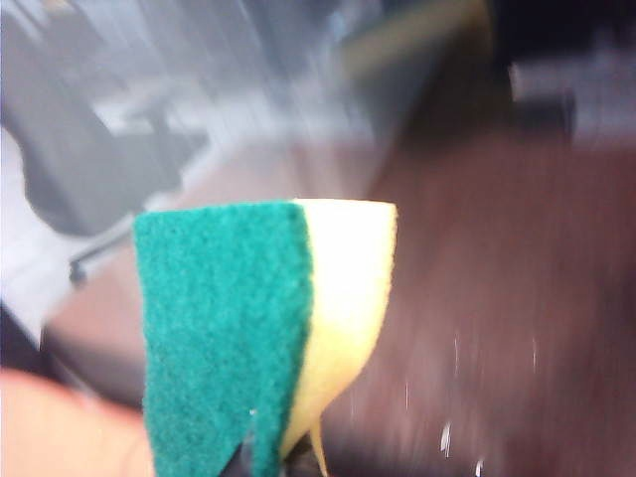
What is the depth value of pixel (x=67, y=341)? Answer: Pixel (x=67, y=341) sits about 51.4 cm away.
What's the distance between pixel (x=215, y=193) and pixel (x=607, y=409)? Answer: roughly 56.9 cm
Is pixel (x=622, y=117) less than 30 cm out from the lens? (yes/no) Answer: No
